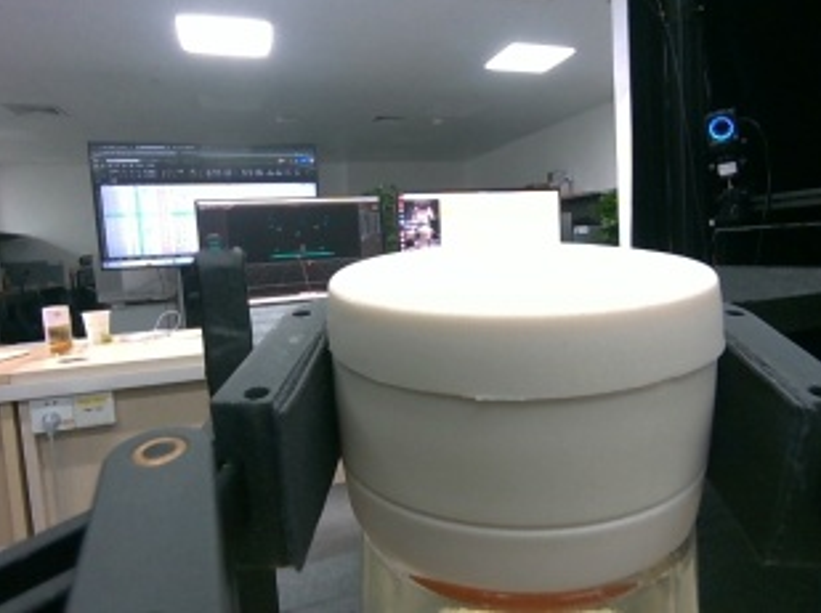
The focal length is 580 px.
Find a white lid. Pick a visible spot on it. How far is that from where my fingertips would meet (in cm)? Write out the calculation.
Where the fingertips would meet: at (515, 334), depth: about 11.4 cm
White lid: at (572, 319), depth: about 6.6 cm
Forward = object depth - fingertip depth = 6.6 - 11.4 = -4.8 cm
Right of the fingertips: about 0.2 cm
Down from the fingertips: about -0.5 cm
Straight-line distance = sqrt(forward^2 + right^2 + down^2) = sqrt((-4.8)^2 + 0.2^2 + (-0.5)^2) = 4.8 cm
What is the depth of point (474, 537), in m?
0.072
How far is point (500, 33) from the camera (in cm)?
383.4
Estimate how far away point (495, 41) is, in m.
3.949
